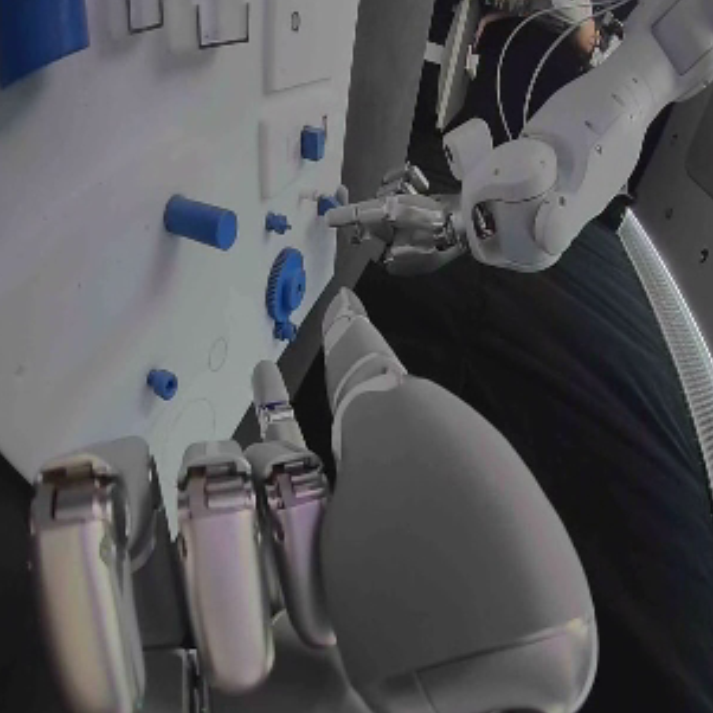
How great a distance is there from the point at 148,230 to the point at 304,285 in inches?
7.51

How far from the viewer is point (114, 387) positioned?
0.130 meters

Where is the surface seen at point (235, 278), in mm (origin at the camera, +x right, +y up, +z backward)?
(-89, 48, -226)

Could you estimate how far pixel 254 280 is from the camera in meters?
0.255

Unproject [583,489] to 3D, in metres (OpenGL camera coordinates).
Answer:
(0.668, -0.292, -0.750)

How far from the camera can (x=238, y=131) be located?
175 mm

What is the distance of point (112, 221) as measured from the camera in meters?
0.108

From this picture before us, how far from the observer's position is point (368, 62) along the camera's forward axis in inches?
12.90

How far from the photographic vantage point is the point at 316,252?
36.6 centimetres

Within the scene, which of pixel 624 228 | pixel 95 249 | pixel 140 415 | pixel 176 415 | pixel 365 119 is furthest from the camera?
pixel 624 228

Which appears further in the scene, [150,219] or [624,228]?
[624,228]

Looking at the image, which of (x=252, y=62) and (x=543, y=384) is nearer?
(x=252, y=62)

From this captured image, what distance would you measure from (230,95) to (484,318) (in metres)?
1.086

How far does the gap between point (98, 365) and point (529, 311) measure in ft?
4.462

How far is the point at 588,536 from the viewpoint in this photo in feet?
2.198

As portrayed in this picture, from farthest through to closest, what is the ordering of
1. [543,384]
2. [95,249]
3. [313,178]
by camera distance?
[543,384], [313,178], [95,249]

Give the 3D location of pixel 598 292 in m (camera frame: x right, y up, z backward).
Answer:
(1.347, 0.330, -1.480)

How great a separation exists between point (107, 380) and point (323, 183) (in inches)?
10.49

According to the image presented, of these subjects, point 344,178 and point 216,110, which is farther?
point 344,178

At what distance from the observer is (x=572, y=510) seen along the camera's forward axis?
0.711 m

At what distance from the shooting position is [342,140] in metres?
0.335

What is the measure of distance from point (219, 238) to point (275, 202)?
0.137 m

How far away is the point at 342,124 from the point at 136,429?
0.302 m
